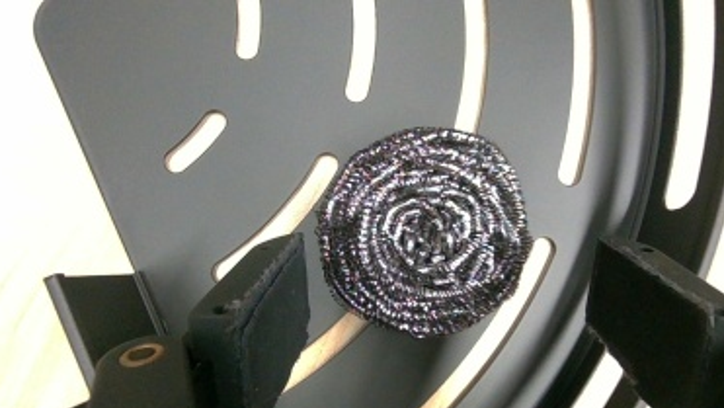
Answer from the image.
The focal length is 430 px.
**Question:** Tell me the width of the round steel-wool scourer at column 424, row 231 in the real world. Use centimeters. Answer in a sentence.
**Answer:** Width-wise, the round steel-wool scourer at column 424, row 231 comes in at 5.5 cm.

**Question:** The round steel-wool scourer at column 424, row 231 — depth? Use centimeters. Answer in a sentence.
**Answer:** From the lens, the round steel-wool scourer at column 424, row 231 is about 10.6 cm away.

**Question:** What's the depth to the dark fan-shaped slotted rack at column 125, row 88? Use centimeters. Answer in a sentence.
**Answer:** The dark fan-shaped slotted rack at column 125, row 88 has a depth from the camera of 14.3 cm.

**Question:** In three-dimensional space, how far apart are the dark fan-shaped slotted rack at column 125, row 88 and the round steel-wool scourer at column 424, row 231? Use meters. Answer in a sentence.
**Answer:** The segment joining the dark fan-shaped slotted rack at column 125, row 88 and the round steel-wool scourer at column 424, row 231 has a length of 0.118 m.

